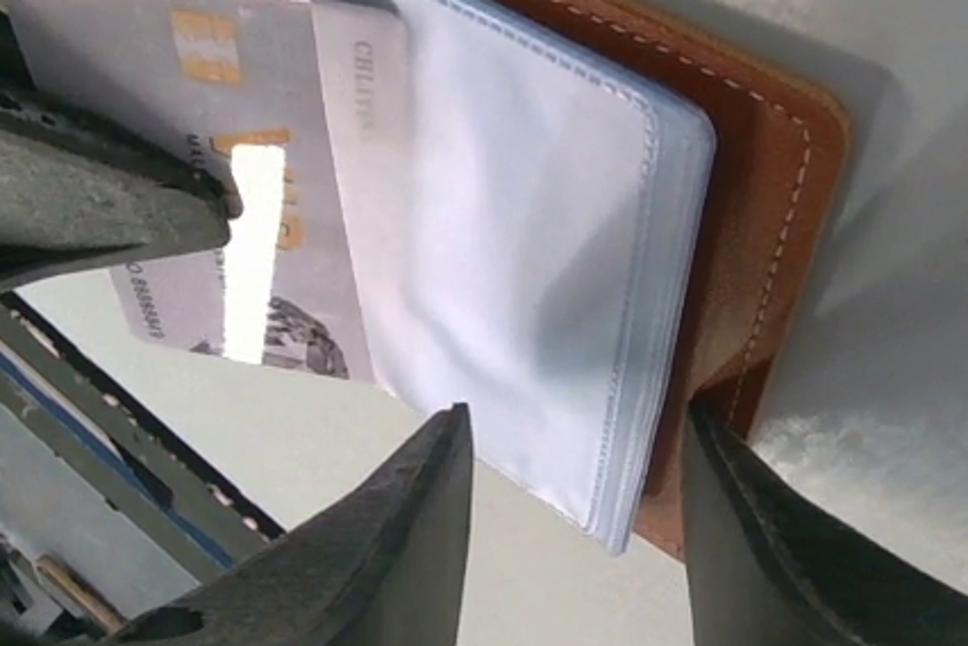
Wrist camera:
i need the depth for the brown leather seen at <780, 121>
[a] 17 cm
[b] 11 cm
b
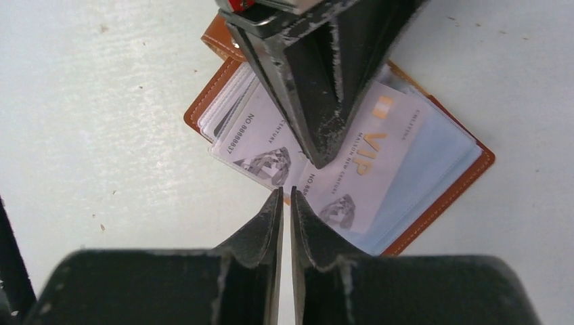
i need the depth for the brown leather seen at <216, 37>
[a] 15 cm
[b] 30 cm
a
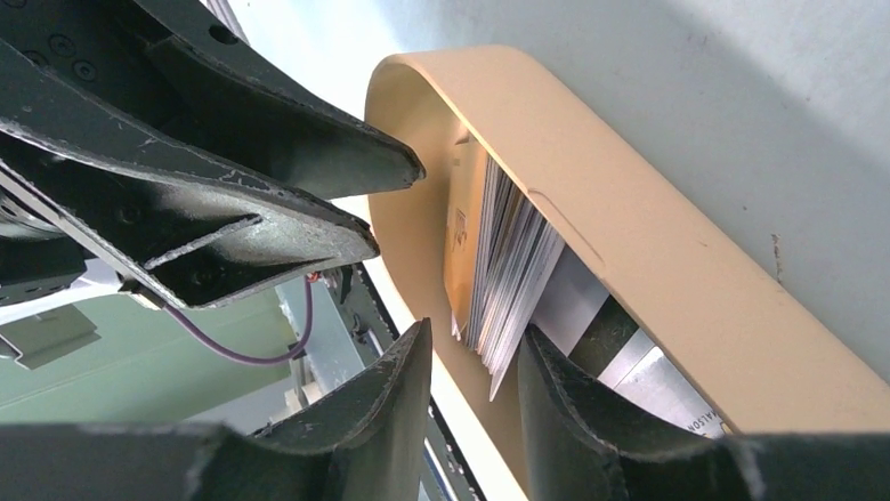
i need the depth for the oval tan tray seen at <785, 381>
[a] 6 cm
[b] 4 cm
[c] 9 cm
c
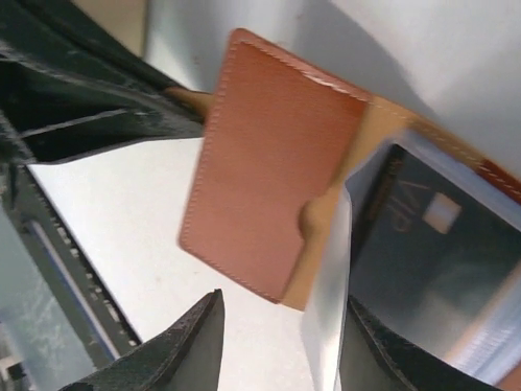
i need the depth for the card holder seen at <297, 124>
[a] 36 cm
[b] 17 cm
b
